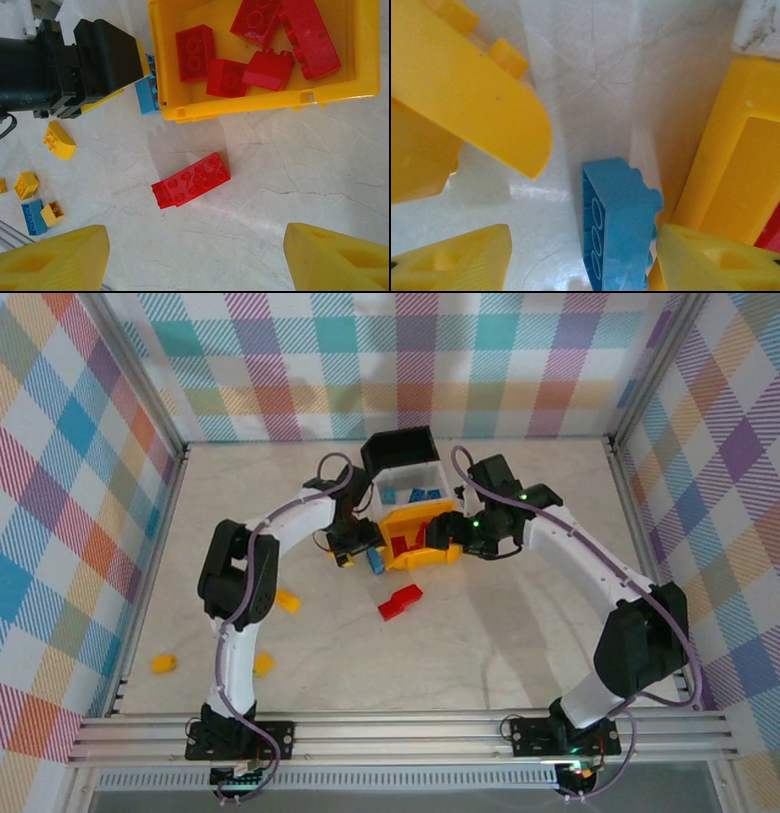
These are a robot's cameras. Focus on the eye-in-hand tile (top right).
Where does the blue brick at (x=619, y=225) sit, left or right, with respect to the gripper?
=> right
